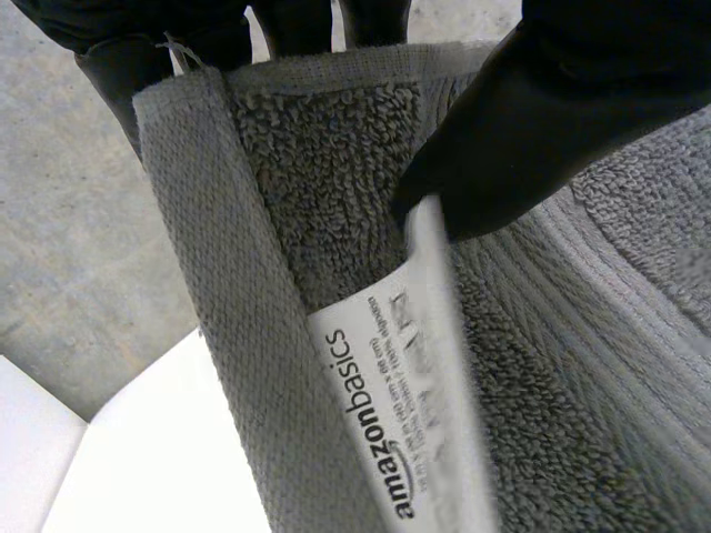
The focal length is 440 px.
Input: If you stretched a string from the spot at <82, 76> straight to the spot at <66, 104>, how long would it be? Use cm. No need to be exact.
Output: about 4 centimetres
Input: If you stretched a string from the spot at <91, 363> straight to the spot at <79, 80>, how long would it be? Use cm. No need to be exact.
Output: about 33 centimetres
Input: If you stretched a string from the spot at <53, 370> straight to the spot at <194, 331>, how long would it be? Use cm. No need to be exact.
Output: about 17 centimetres
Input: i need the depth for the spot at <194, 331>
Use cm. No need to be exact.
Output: about 56 centimetres
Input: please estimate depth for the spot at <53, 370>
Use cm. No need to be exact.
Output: about 52 centimetres
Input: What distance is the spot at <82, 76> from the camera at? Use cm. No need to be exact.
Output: about 47 centimetres
